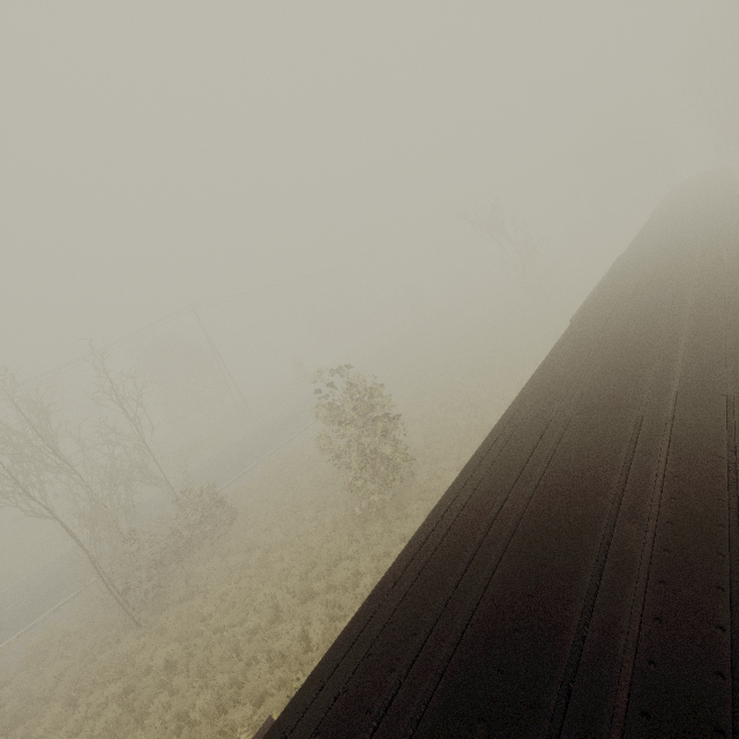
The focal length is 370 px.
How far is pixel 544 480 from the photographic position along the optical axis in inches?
173

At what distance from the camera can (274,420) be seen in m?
31.5

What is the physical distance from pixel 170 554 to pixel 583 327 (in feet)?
60.5

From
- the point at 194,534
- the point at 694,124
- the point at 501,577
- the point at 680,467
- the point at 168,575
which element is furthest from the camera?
the point at 694,124

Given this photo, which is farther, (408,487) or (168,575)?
(168,575)

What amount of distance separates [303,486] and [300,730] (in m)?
15.6

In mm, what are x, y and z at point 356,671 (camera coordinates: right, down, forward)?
(-119, 2710, 3316)

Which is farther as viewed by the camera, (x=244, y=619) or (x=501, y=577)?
(x=244, y=619)

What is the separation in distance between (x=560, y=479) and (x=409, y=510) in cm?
1006

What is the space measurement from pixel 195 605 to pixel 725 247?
65.9 ft

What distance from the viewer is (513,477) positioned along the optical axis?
4711 millimetres

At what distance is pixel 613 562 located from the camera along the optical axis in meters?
3.19

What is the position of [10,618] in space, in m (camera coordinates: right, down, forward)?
(-17.13, 11.89, 17.66)

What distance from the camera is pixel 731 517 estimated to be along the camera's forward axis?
3.24m

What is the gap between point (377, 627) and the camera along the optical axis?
366 centimetres

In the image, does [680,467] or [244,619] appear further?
[244,619]

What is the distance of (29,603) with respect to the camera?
1831 centimetres

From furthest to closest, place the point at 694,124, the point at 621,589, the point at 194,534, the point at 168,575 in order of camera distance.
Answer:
1. the point at 694,124
2. the point at 194,534
3. the point at 168,575
4. the point at 621,589

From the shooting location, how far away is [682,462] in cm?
395

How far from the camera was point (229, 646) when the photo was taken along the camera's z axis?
11.2 meters

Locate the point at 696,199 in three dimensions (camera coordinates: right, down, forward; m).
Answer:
(16.33, -8.50, 18.44)
